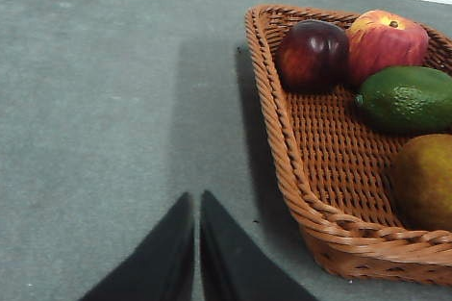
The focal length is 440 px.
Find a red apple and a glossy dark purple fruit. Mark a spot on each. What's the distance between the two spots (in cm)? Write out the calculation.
Red apple: at (387, 43), depth ≈ 36.9 cm
Glossy dark purple fruit: at (313, 56), depth ≈ 36.6 cm
Difference in the image plane ≈ 6.3 cm
Depth difference = 36.9 - 36.6 = 0.3 cm
Distance = √(difference in the image plane² + depth difference²) = √(6.3² + 0.3²) = 6.3 cm
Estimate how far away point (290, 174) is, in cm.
22.7
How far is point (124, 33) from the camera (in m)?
0.479
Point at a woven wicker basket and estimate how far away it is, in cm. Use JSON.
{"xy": [335, 186], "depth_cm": 29.7}
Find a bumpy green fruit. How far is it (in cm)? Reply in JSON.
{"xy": [410, 99], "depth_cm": 33.0}
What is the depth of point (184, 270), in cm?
9.8
